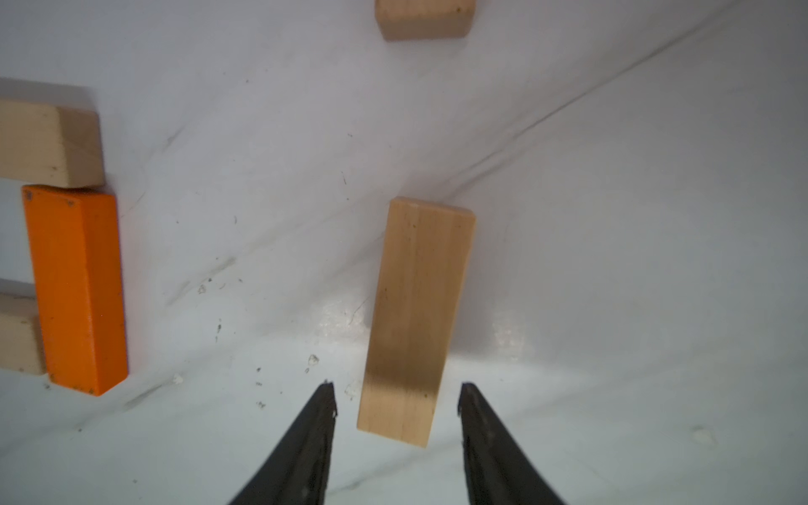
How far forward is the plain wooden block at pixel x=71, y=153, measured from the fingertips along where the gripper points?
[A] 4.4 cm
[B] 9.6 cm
A

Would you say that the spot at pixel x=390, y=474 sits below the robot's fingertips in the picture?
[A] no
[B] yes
B

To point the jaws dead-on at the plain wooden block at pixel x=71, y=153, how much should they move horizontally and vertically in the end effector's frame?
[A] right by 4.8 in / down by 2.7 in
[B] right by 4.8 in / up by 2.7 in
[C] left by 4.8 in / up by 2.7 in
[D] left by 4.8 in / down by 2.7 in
C

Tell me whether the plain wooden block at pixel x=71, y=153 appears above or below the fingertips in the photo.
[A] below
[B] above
B

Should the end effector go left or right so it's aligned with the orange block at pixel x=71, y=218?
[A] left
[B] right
A

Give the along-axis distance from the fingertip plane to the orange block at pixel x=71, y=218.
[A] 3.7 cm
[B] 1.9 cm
A

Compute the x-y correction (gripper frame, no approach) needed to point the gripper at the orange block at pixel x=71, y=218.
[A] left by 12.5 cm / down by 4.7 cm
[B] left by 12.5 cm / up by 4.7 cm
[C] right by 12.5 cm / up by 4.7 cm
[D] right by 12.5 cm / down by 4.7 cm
B

